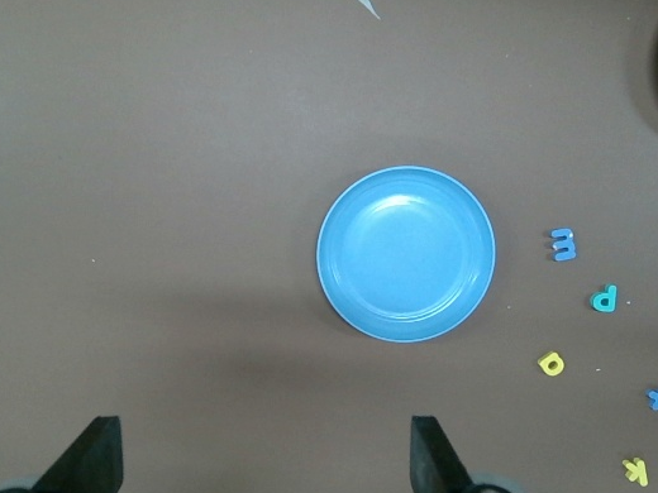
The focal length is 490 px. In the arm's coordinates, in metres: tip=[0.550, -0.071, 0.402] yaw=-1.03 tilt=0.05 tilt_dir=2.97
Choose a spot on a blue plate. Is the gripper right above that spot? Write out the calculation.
Blue plate: at (405, 243)
Spot straight below the gripper: (302, 251)
Offset right in the picture ≈ 0.119 m
Offset up in the picture ≈ 0.007 m
Picture right, in the arm's axes = (cos(yaw), sin(yaw)) = (cos(-1.03), sin(-1.03)) = (0.515, -0.857)
Picture up, in the arm's axes = (-sin(yaw), cos(yaw)) = (0.857, 0.515)
Move = offset right × picture right + offset up × picture up = 0.119 × (0.515, -0.857) + 0.007 × (0.857, 0.515) = (0.067, -0.098) m
New position = tip + move = (0.550, -0.071) + (0.067, -0.098) = (0.617, -0.169) m
Distance to move = √(0.067² + (-0.098)²) = 0.119 m
Lined up (within 0.02 m)? 0.119 ≥ 0.02, so no
